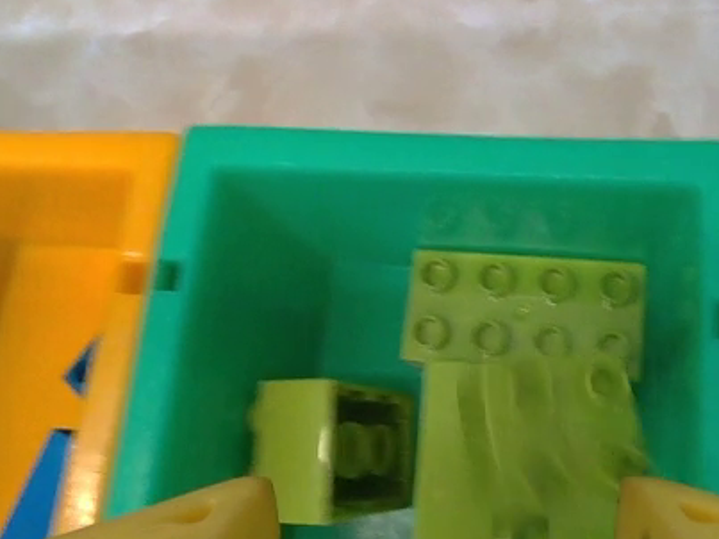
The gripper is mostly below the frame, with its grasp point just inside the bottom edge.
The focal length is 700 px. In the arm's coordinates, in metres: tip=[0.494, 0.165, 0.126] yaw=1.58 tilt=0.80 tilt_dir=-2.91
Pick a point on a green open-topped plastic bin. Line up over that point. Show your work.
Green open-topped plastic bin: pixel (297, 227)
Going straight down, the gripper lands at: (516, 500)
Offset right in the image ≈ -0.052 m
Offset up in the image ≈ 0.068 m
Image right, in the arm's axes = (cos(yaw), sin(yaw)) = (cos(1.58), sin(1.58)) = (-0.009, 1.000)
Image up, in the arm's axes = (-sin(yaw), cos(yaw)) = (-1.000, -0.009)
Move = offset right × image right + offset up × image up = -0.052 × (-0.009, 1.000) + 0.068 × (-1.000, -0.009) = (-0.068, -0.053) m
Goal = tip + move = (0.494, 0.165) + (-0.068, -0.053) = (0.426, 0.112) m
Distance to move = √((-0.068)² + (-0.053)²) = 0.086 m
Lined up before the move (within 0.02 m)? 0.086 ≥ 0.02, so no
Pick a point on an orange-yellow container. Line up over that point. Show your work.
Orange-yellow container: pixel (11, 240)
Going straight down, the gripper lands at: (516, 500)
Offset right in the image ≈ -0.173 m
Offset up in the image ≈ 0.085 m
Image right, in the arm's axes = (cos(yaw), sin(yaw)) = (cos(1.58), sin(1.58)) = (-0.009, 1.000)
Image up, in the arm's axes = (-sin(yaw), cos(yaw)) = (-1.000, -0.009)
Move = offset right × image right + offset up × image up = -0.173 × (-0.009, 1.000) + 0.085 × (-1.000, -0.009) = (-0.083, -0.174) m
Goal = tip + move = (0.494, 0.165) + (-0.083, -0.174) = (0.411, -0.009) m
Distance to move = √((-0.083)² + (-0.174)²) = 0.193 m
Lined up before the move (within 0.02 m)? 0.193 ≥ 0.02, so no
